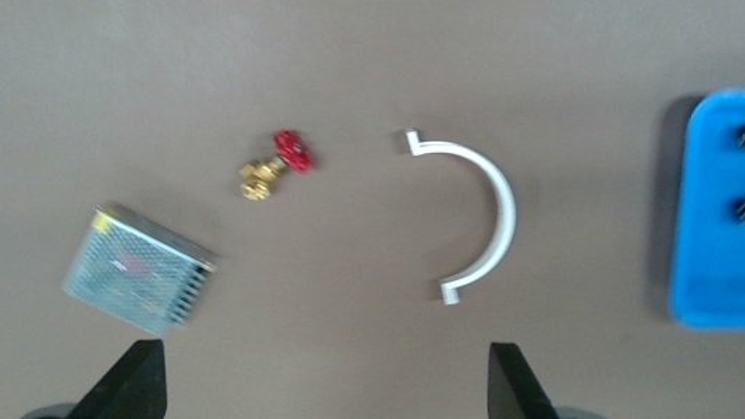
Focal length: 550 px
The red valve at [293, 152] lies ahead of the gripper tips, along the gripper axis, by 15.9 inches.
For a straight-on approach to the red valve at [293, 152], shift the end effector 2.4 inches to the left and 1.6 inches up.
